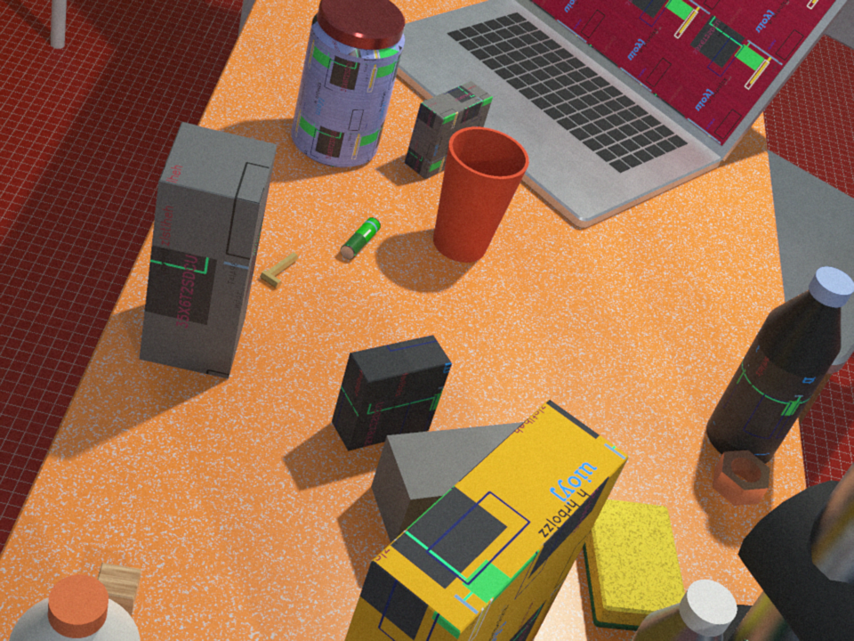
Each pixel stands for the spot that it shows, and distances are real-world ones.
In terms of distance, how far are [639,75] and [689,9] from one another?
3.39 inches

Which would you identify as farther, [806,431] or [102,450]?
[806,431]

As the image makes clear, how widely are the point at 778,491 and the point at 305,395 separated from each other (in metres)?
0.39

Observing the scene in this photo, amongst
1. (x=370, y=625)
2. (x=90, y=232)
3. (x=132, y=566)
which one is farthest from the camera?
(x=90, y=232)

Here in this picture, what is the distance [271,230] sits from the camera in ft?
3.73

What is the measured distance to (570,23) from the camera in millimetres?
1458

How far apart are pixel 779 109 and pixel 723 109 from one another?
1.92 metres

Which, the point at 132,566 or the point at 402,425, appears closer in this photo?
the point at 132,566

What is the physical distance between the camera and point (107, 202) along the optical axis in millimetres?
2389

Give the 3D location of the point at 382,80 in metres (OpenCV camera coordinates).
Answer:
(-0.040, -0.213, 1.157)

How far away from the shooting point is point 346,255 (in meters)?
1.13

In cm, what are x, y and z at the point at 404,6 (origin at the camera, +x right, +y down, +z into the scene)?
(-2.5, -35.1, 145.4)

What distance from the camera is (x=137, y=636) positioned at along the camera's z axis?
710 millimetres

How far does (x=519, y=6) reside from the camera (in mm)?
1488

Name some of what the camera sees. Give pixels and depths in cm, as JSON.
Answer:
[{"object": "nut", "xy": [747, 471], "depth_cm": 104.5}, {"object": "cup", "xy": [476, 192], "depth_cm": 109.8}]

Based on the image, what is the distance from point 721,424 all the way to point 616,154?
0.37 m

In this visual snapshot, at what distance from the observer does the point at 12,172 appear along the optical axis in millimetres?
2389

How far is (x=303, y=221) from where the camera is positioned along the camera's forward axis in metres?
1.15
